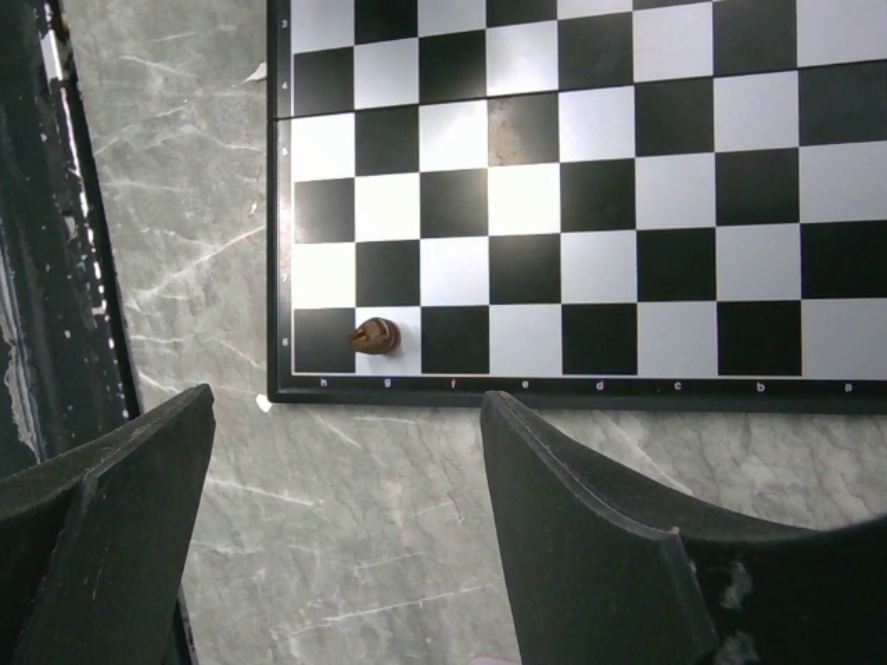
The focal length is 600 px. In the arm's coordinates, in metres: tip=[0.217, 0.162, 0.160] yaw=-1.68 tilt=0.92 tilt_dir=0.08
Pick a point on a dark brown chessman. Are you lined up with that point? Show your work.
Dark brown chessman: pixel (374, 340)
Going straight down, the gripper lands at: (427, 376)
Error right in the image ≈ -0.017 m
Error up in the image ≈ 0.017 m
Image right, in the arm's axes = (cos(yaw), sin(yaw)) = (cos(-1.68), sin(-1.68)) = (-0.109, -0.994)
Image up, in the arm's axes = (-sin(yaw), cos(yaw)) = (0.994, -0.109)
Move = error right · image right + error up · image up = -0.017 · (-0.109, -0.994) + 0.017 · (0.994, -0.109) = (0.019, 0.015) m
Goal = tip + move = (0.217, 0.162) + (0.019, 0.015) = (0.236, 0.177) m
Length of the move = √(0.019² + 0.015²) = 0.024 m
Lined up (within 0.02 m)? 0.024 ≥ 0.02, so no
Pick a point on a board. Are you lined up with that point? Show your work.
Board: pixel (599, 183)
Going straight down, the gripper lands at: (427, 376)
Error right in the image ≈ 0.077 m
Error up in the image ≈ 0.086 m
Image right, in the arm's axes = (cos(yaw), sin(yaw)) = (cos(-1.68), sin(-1.68)) = (-0.109, -0.994)
Image up, in the arm's axes = (-sin(yaw), cos(yaw)) = (0.994, -0.109)
Move = error right · image right + error up · image up = 0.077 · (-0.109, -0.994) + 0.086 · (0.994, -0.109) = (0.077, -0.086) m
Goal = tip + move = (0.217, 0.162) + (0.077, -0.086) = (0.294, 0.076) m
Length of the move = √(0.077² + (-0.086)²) = 0.115 m
Lined up (within 0.02 m)? 0.115 ≥ 0.02, so no
